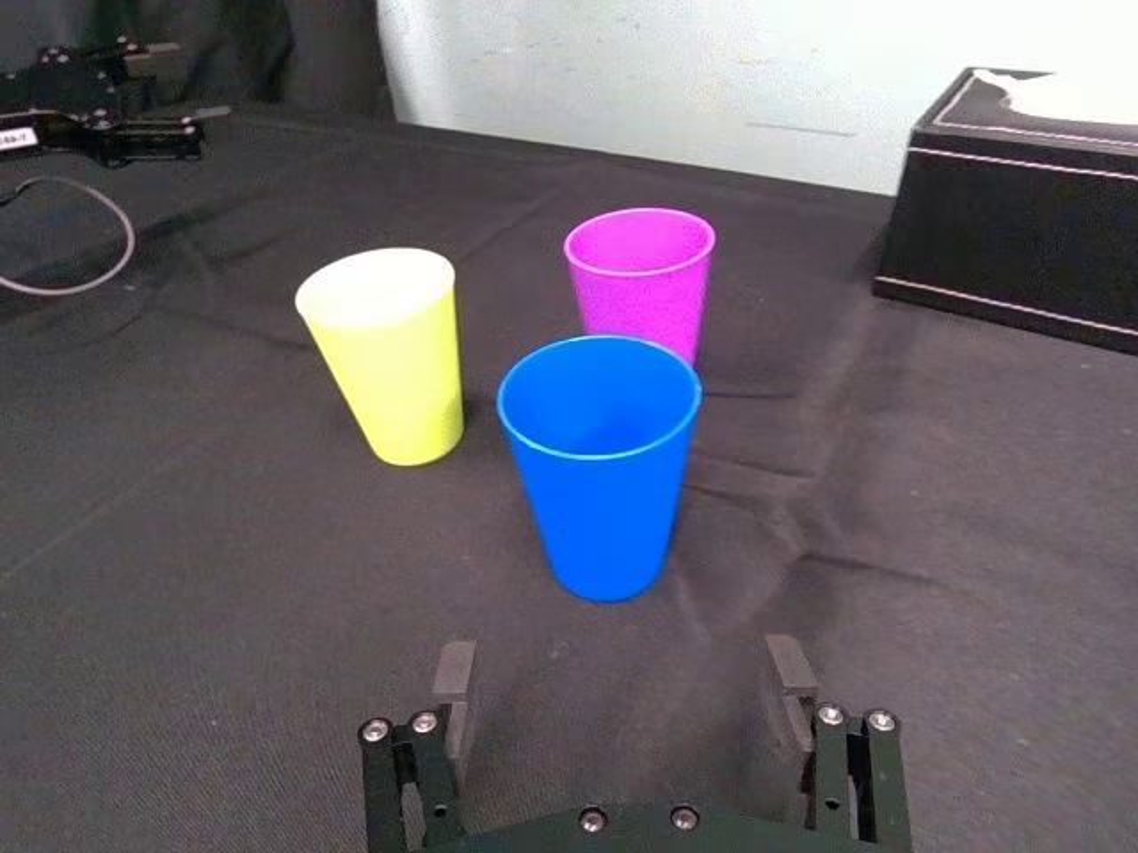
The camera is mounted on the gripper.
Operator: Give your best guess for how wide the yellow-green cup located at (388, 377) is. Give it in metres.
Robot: 0.053 metres
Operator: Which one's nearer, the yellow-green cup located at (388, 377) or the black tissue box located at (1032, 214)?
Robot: The yellow-green cup is nearer the lens.
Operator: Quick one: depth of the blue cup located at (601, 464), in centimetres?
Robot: 19.8 centimetres or so.
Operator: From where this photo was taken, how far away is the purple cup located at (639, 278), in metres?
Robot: 0.277 metres from the camera.
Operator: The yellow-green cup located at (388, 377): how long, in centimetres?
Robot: It's about 9.5 centimetres long.
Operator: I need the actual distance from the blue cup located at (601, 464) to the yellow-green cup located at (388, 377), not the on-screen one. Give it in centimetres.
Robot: Estimated: 12.1 centimetres.
